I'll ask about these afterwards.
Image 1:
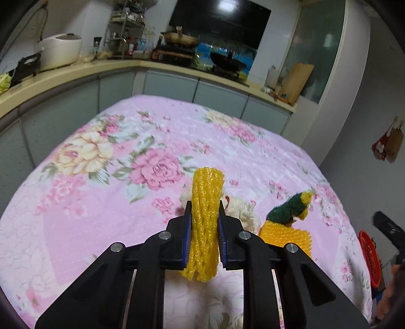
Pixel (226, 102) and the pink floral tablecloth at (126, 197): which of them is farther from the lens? pixel (226, 102)
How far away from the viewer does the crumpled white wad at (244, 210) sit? 15.6 cm
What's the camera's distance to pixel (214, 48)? 117.2 cm
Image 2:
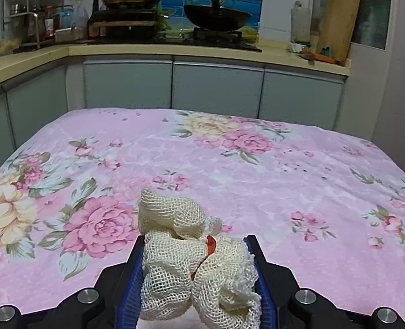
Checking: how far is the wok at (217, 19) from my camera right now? 111.0 cm
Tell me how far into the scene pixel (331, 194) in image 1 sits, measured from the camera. 31.1 cm
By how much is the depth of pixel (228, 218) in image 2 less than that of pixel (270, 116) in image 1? 76.6 cm
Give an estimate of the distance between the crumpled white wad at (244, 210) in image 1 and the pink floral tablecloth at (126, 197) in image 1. 13.1 cm
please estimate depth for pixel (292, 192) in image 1 26.5 cm
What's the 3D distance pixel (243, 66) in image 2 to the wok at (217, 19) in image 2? 27.3 cm
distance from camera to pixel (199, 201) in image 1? 10.8 cm
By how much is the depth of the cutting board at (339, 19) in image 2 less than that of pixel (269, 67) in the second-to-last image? 21.1 cm
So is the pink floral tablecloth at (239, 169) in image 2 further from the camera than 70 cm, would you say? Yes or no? no
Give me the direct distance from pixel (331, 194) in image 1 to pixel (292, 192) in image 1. 18.3 cm
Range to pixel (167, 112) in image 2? 50.8 cm
